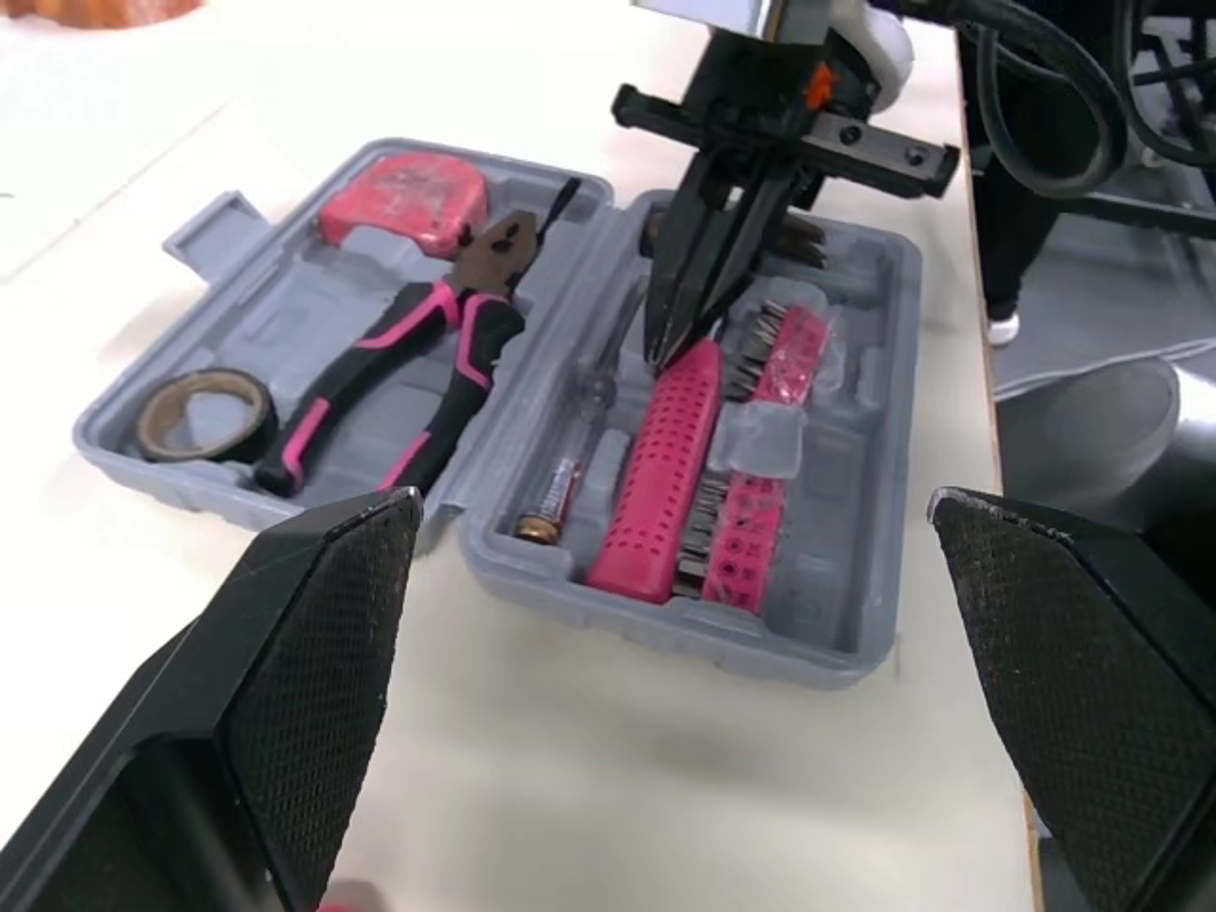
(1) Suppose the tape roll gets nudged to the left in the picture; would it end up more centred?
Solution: no
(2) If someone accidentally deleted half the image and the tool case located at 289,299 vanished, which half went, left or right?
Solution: left
